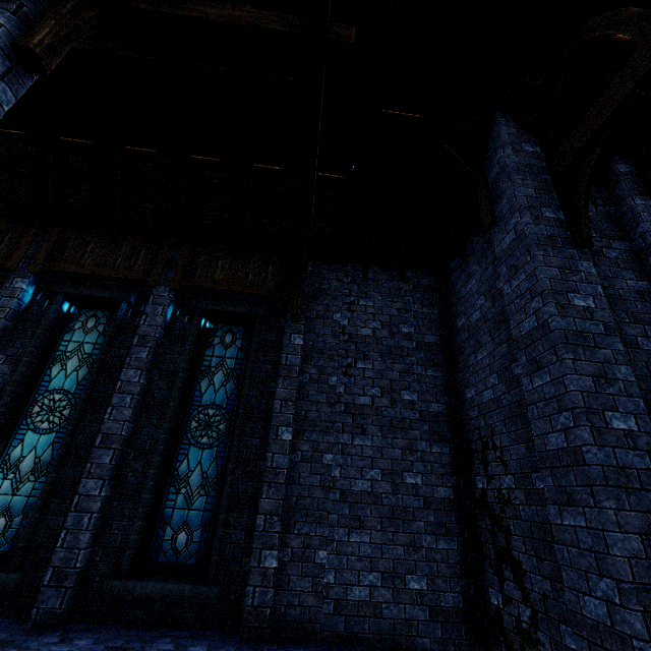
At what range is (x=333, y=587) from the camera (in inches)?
205

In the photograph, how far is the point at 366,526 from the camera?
5.63m

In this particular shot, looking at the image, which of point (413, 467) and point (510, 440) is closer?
point (510, 440)

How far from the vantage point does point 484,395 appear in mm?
5734

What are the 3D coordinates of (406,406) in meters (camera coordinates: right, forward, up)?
(1.65, 6.64, -1.65)

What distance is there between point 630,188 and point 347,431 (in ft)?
20.5

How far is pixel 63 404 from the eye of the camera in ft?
21.1

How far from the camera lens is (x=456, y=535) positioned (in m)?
5.70

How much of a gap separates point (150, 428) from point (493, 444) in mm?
6132

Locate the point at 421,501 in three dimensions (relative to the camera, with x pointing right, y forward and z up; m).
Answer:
(1.74, 5.88, -3.19)

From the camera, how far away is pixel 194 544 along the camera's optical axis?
5637 mm

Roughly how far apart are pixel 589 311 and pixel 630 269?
1625 millimetres

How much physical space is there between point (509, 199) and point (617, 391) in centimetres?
315

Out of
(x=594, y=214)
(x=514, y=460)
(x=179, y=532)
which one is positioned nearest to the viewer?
(x=514, y=460)

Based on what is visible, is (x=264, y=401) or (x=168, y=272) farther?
(x=168, y=272)

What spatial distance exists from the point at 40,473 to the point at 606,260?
33.0 ft

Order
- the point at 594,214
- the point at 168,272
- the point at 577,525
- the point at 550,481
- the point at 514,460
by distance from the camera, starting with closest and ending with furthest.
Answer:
the point at 577,525 < the point at 550,481 < the point at 514,460 < the point at 594,214 < the point at 168,272

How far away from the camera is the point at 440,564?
18.0 feet

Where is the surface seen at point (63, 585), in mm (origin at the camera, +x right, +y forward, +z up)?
(-3901, 4848, -3871)

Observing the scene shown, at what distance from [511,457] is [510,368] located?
132cm

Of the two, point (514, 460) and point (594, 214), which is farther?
point (594, 214)

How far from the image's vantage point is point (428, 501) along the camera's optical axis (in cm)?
589

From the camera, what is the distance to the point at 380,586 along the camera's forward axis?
208 inches
